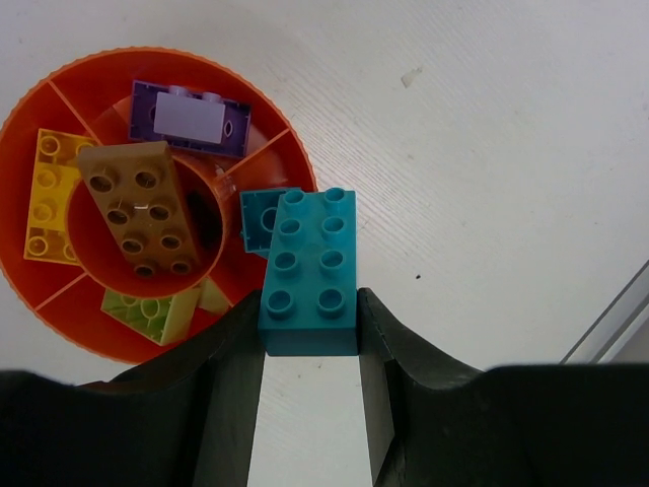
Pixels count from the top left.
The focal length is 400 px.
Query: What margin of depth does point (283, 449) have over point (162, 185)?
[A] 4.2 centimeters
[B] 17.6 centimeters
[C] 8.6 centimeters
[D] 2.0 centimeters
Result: B
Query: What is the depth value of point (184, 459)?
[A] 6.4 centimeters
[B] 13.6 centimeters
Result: A
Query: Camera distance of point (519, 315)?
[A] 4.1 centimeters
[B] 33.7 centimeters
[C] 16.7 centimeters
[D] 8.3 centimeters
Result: B
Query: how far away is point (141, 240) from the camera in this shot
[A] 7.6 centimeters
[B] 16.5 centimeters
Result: B
